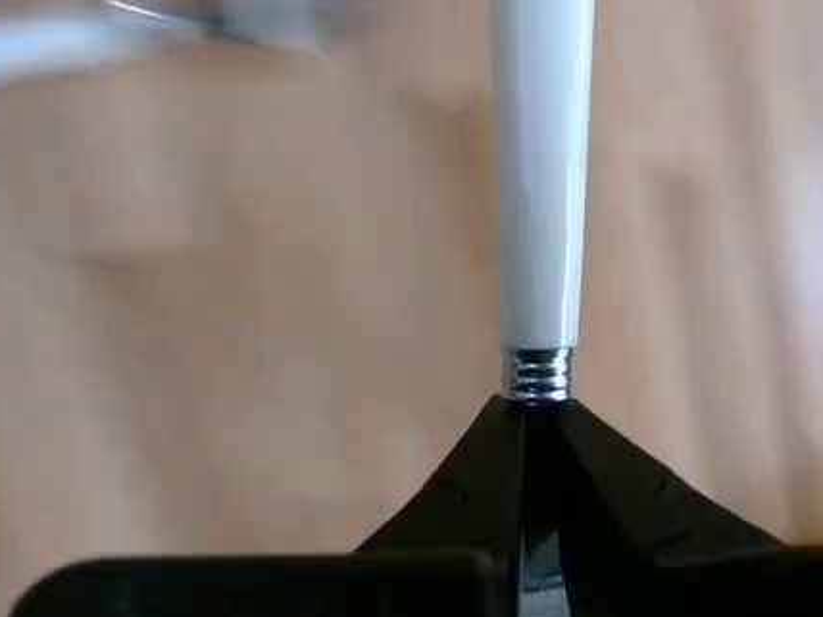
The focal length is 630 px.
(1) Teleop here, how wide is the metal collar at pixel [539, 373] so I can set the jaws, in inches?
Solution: 0.4 inches
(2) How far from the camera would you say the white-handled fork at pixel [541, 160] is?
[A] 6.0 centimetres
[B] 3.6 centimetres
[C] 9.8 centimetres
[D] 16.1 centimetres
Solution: C
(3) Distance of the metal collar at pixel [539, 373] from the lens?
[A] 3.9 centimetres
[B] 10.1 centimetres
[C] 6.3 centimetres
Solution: B
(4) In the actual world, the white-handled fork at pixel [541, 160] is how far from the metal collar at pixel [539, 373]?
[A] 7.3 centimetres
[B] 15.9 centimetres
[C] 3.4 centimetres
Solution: C
